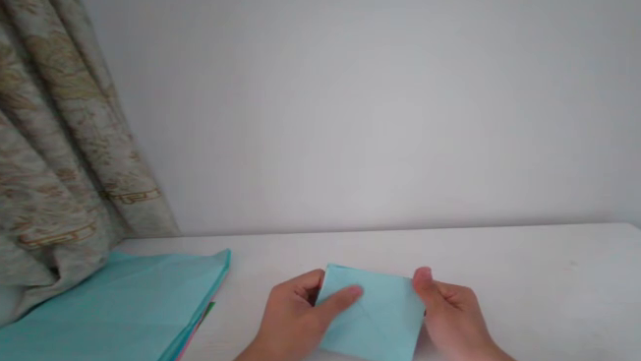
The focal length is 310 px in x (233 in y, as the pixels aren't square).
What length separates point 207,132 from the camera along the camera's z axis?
0.73m

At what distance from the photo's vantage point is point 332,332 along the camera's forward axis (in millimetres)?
286

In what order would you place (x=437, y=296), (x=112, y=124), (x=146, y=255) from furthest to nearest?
(x=146, y=255) > (x=112, y=124) > (x=437, y=296)

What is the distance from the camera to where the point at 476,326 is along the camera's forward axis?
0.24 metres

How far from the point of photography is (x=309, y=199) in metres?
0.59

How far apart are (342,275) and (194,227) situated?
0.40 m

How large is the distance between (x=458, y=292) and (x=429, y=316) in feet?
0.13

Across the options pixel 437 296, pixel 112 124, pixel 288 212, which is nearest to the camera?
pixel 437 296

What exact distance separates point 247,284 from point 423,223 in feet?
1.04

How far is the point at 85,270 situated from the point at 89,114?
270mm

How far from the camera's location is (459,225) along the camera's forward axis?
515 millimetres

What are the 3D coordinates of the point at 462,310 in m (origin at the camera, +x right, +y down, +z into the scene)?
(0.127, 0.154, 0.249)

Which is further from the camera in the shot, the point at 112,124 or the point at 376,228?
the point at 376,228

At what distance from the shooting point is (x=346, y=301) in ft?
0.92

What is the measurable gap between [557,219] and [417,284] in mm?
405

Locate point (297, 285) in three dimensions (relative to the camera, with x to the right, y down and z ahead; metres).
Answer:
(-0.022, 0.132, 0.286)

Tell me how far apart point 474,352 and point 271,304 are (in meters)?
0.18

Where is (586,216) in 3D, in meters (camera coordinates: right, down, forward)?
(0.474, 0.083, 0.494)

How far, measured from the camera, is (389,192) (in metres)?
0.55

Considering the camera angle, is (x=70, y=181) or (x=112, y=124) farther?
(x=112, y=124)

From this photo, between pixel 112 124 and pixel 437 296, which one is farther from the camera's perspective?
pixel 112 124

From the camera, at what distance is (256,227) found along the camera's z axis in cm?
55.7

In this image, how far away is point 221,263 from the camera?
0.45 m
